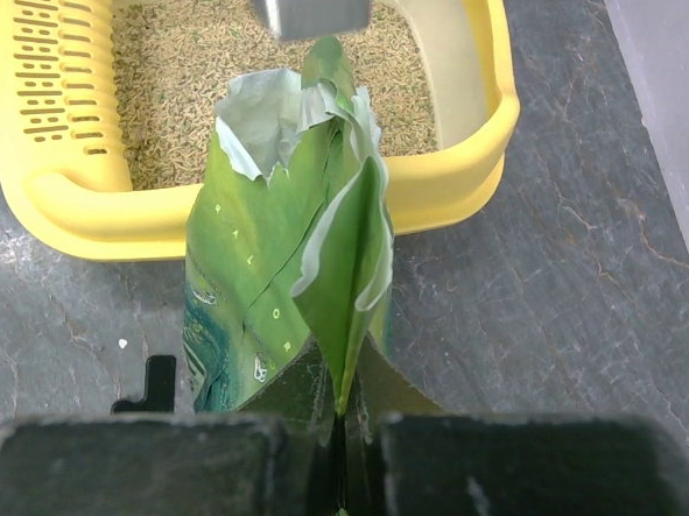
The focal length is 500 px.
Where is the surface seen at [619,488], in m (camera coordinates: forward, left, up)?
(0.031, -0.017, -0.014)

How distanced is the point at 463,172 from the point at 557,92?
0.278 m

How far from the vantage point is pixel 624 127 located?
535 mm

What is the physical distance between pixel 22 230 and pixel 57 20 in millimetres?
160

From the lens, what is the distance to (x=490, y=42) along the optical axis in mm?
347

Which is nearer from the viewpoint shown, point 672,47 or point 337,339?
point 337,339

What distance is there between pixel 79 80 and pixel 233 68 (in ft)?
0.434

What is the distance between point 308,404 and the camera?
0.082 metres

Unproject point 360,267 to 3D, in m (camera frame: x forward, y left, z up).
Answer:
(0.102, -0.003, -0.002)

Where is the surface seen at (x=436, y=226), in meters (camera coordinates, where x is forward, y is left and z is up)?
(0.373, -0.068, 0.023)

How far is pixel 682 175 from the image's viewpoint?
0.524 meters

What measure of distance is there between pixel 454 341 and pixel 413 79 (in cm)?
24.9

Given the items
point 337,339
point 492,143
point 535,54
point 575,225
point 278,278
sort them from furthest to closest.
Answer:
1. point 535,54
2. point 575,225
3. point 492,143
4. point 278,278
5. point 337,339

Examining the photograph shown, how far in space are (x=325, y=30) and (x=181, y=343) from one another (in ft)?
0.921

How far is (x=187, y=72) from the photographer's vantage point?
0.428 meters

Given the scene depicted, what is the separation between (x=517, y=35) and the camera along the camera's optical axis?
0.532 meters

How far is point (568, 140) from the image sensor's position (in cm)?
51.7

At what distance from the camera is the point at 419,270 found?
453 mm

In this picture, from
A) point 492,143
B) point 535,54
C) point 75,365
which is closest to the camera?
point 492,143

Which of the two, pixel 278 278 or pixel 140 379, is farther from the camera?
pixel 140 379

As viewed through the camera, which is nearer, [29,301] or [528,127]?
[29,301]

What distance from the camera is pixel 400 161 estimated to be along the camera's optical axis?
311 millimetres

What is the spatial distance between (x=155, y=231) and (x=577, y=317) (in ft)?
1.262
